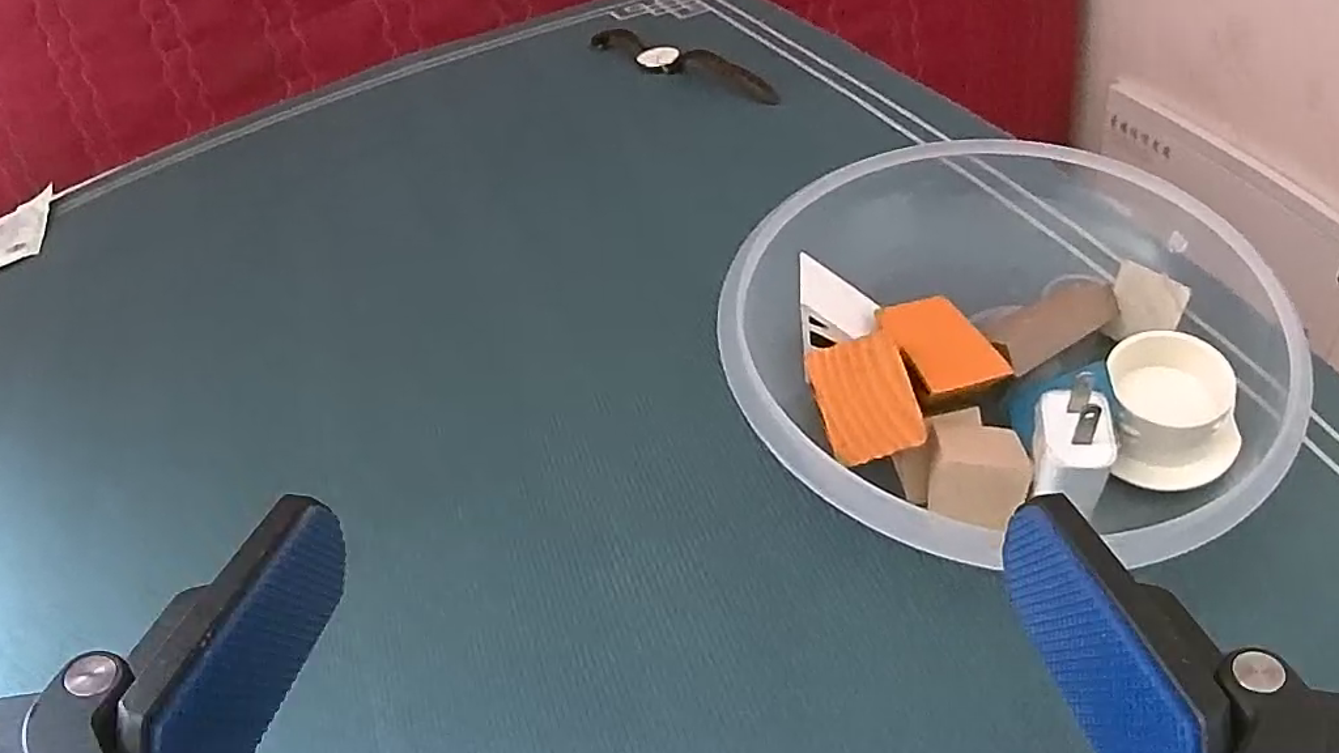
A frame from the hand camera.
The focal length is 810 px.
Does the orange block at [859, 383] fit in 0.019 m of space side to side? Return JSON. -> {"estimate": false}
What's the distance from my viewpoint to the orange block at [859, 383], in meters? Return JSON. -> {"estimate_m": 0.244}
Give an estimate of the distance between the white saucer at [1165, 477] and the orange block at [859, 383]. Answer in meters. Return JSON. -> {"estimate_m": 0.111}
